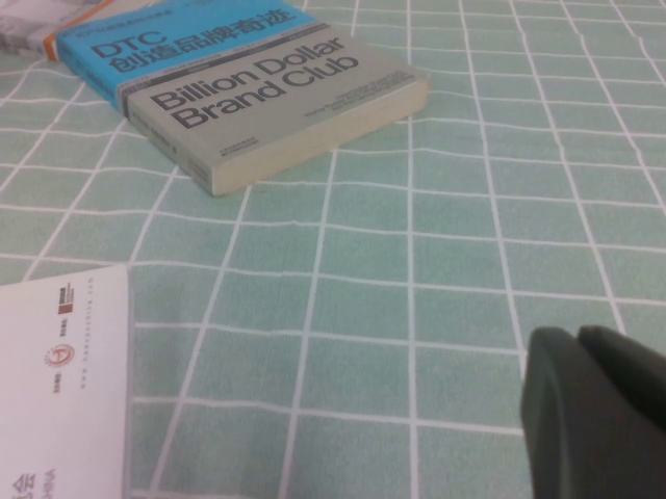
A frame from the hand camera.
3D dist the point at (103, 329) to the point at (23, 22) = 342 mm.
the point at (175, 191) distance from lens = 358 mm.
farther target (the point at (103, 329), the point at (23, 22)) = The point at (23, 22).
deeper object, the point at (308, 291) vs the point at (631, 182) = The point at (631, 182).
distance from camera to the point at (73, 108) = 429 mm.
